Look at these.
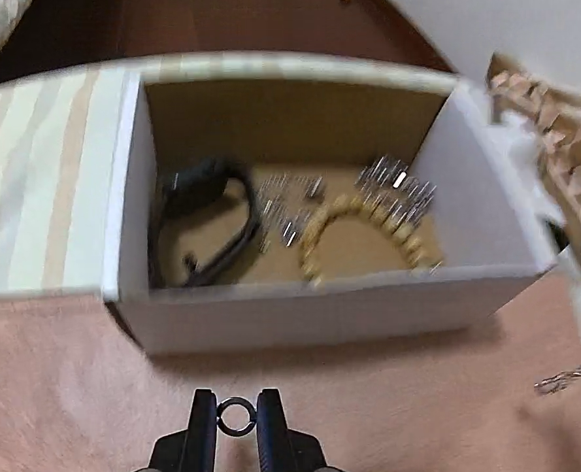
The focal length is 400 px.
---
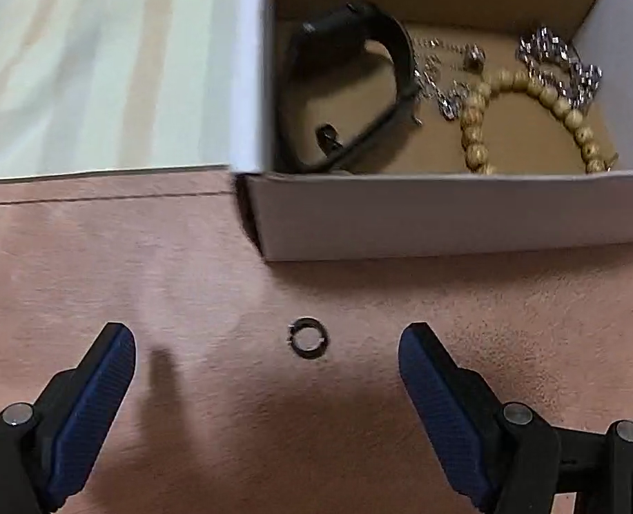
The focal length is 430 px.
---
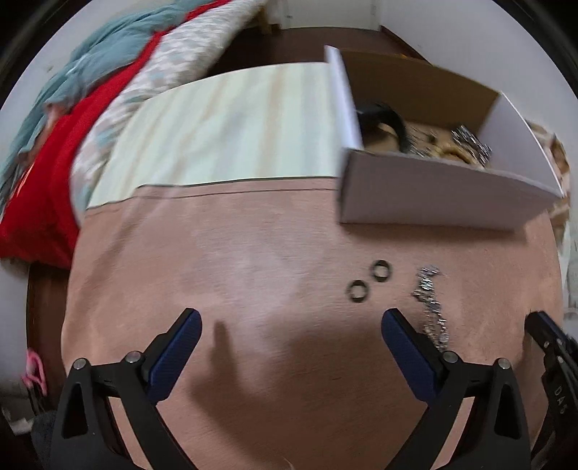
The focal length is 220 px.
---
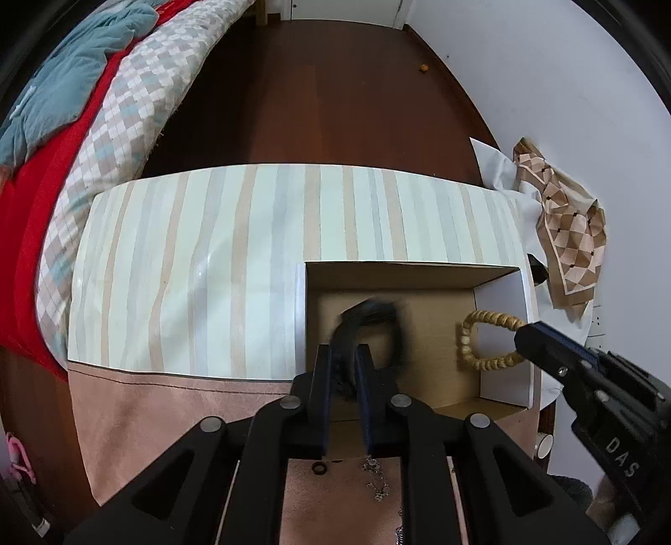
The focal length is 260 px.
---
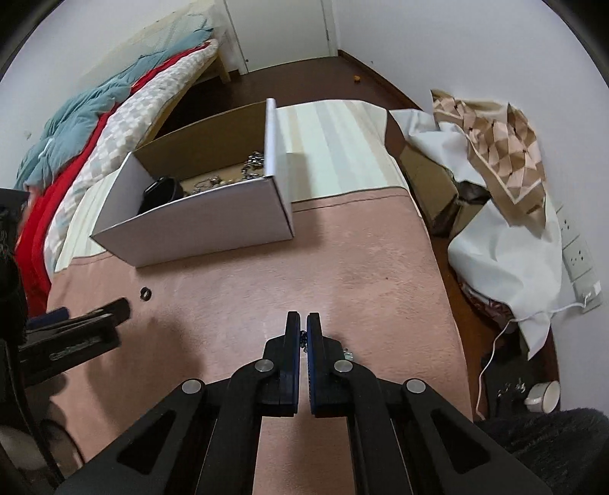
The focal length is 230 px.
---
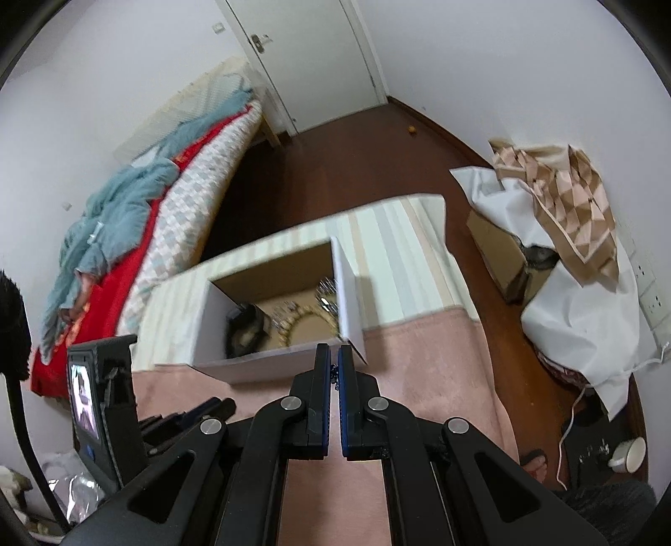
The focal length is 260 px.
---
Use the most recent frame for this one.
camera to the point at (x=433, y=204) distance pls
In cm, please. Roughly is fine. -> approximately 39 centimetres
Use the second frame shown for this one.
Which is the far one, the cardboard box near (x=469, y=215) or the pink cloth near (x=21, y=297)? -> the pink cloth
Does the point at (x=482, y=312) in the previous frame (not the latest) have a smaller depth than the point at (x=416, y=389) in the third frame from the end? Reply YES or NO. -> NO
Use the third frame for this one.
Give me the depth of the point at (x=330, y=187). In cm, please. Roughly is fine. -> approximately 15 centimetres
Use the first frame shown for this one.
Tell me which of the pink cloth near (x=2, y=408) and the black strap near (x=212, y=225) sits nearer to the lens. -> the pink cloth
